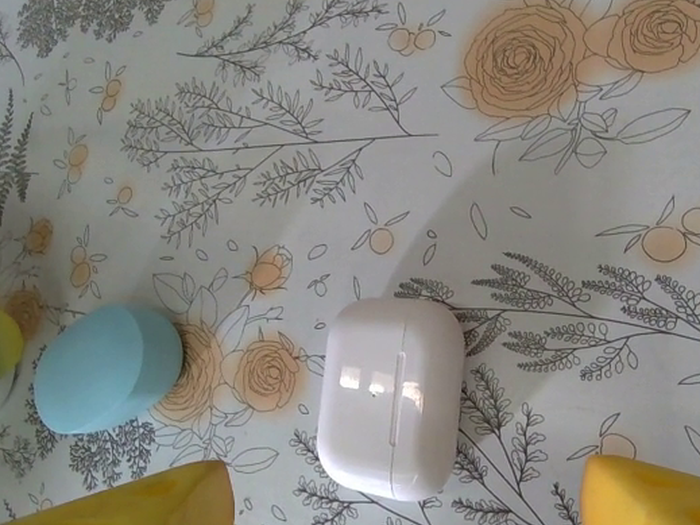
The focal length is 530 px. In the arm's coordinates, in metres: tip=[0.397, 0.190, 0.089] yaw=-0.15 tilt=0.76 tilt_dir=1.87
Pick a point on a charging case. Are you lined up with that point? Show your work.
Charging case: at (390, 398)
Spot straight below the gripper: (497, 451)
Offset right in the image ≈ -0.025 m
Offset up in the image ≈ 0.016 m
Image right, in the arm's axes = (cos(yaw), sin(yaw)) = (cos(-0.15), sin(-0.15)) = (0.989, -0.149)
Image up, in the arm's axes = (-sin(yaw), cos(yaw)) = (0.149, 0.989)
Move = offset right * image right + offset up * image up = -0.025 * (0.989, -0.149) + 0.016 * (0.149, 0.989) = (-0.022, 0.020) m
New position = tip + move = (0.397, 0.190) + (-0.022, 0.020) = (0.375, 0.210) m
Distance to move = sqrt((-0.022)^2 + 0.020^2) = 0.030 m
Lined up (within 0.02 m)? 0.030 >= 0.02, so no
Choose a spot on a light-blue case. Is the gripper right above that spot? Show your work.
Light-blue case: at (108, 369)
Spot straight below the gripper: (497, 451)
Offset right in the image ≈ -0.134 m
Offset up in the image ≈ 0.028 m
Image right, in the arm's axes = (cos(yaw), sin(yaw)) = (cos(-0.15), sin(-0.15)) = (0.989, -0.149)
Image up, in the arm's axes = (-sin(yaw), cos(yaw)) = (0.149, 0.989)
Move = offset right * image right + offset up * image up = -0.134 * (0.989, -0.149) + 0.028 * (0.149, 0.989) = (-0.128, 0.048) m
New position = tip + move = (0.397, 0.190) + (-0.128, 0.048) = (0.269, 0.238) m
Distance to move = sqrt((-0.128)^2 + 0.048^2) = 0.137 m
Lined up (within 0.02 m)? 0.137 >= 0.02, so no
